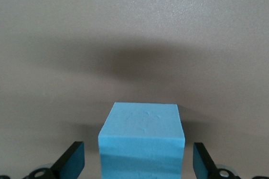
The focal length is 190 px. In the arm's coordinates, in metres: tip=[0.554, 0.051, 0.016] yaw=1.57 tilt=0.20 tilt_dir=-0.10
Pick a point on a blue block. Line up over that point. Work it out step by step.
Blue block: at (142, 151)
Where the gripper would land: (139, 145)
Gap right in the picture ≈ 0.005 m
Gap up in the picture ≈ 0.019 m, after correcting for the viewing angle (in raw pixels, the point is below the landing spot)
Picture right, in the arm's axes = (cos(yaw), sin(yaw)) = (cos(1.57), sin(1.57)) = (0.001, 1.000)
Picture up, in the arm's axes = (-sin(yaw), cos(yaw)) = (-1.000, 0.001)
Move = gap right * picture right + gap up * picture up = 0.005 * (0.001, 1.000) + 0.019 * (-1.000, 0.001) = (-0.019, 0.005) m
New position = tip + move = (0.554, 0.051) + (-0.019, 0.005) = (0.535, 0.056) m
Distance to move = sqrt((-0.019)^2 + 0.005^2) = 0.01965 m
Lined up before moving (within 0.02 m)? 0.01965 < 0.02, so yes
